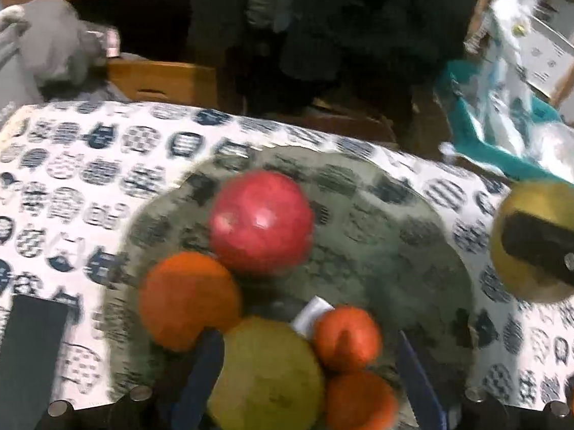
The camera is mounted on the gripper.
Q1. If I add a logo on one half, which half keeps it off the small orange at (189,293), left or right?
A1. right

Q2. Reading the image line by line, starting at the top like a page of text, which of the small orange at (189,293) or the red apple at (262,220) comes earlier?
A2. the red apple

Q3. Panning which way, left or right, would carry the small orange at (189,293) out of view before it ever reaches the centre?
A3. right

